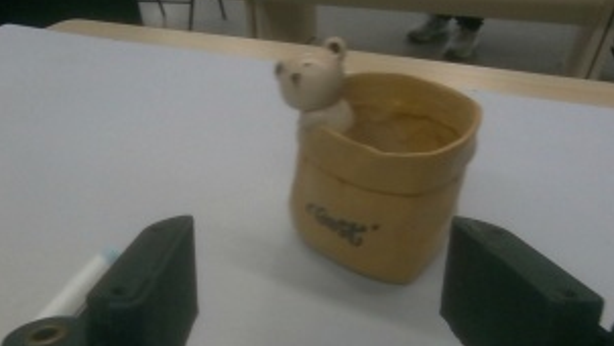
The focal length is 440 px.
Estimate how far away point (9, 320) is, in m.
0.219
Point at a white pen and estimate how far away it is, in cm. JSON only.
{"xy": [66, 304], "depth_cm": 21.4}
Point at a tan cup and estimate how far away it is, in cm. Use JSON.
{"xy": [377, 182], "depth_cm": 17.9}
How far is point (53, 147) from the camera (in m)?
0.341
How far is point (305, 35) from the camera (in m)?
2.162
